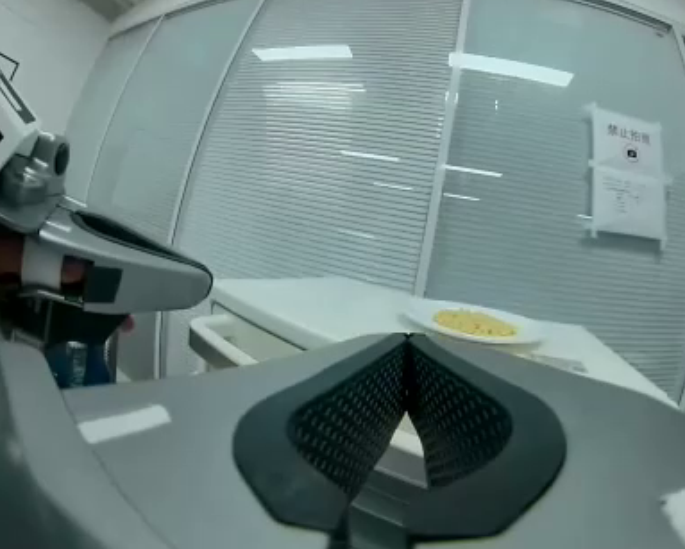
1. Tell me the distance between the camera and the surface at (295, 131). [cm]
92.7
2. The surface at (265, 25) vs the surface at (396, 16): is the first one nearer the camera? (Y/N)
N
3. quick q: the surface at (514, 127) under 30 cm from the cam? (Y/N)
N
